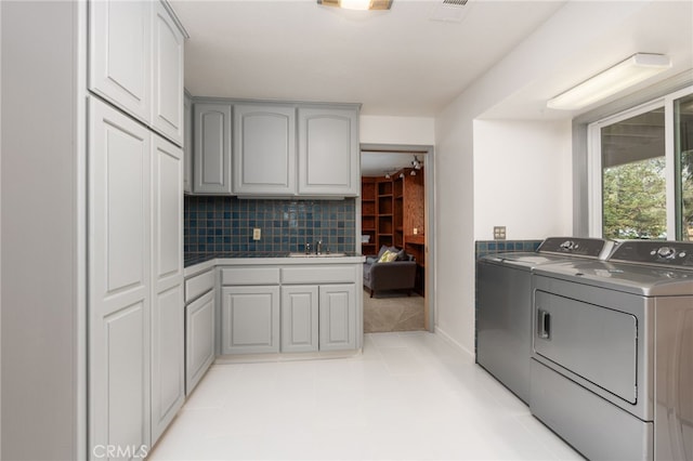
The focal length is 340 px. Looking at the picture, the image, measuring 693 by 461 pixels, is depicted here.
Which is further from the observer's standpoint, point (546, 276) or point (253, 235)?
point (253, 235)

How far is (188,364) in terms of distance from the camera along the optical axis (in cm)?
216

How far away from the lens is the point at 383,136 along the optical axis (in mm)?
3594

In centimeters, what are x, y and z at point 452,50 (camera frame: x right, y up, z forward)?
(70, 120, 223)

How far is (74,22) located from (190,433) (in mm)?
1929

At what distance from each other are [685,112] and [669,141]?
170mm

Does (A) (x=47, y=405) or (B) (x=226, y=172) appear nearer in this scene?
(A) (x=47, y=405)

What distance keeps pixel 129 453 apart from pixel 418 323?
3211 millimetres

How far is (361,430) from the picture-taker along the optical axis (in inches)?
73.2

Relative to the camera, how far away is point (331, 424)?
6.28ft

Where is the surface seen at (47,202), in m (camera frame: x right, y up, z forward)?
(-0.96, 0.09, 1.08)

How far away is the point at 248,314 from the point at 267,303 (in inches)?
7.2

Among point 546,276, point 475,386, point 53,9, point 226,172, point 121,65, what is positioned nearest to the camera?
point 53,9

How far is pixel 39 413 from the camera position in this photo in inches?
42.5

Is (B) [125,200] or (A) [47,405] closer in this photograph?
(A) [47,405]

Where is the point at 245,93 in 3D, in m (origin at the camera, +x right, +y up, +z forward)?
(-0.89, 1.21, 2.97)

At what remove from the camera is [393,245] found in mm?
7586

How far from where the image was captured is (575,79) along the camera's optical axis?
202 cm

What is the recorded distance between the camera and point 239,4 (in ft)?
5.84

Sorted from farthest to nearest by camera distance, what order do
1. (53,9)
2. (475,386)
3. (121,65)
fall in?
(475,386), (121,65), (53,9)

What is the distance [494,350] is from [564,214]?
128 centimetres

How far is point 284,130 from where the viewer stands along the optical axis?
123 inches

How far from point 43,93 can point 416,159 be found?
502cm
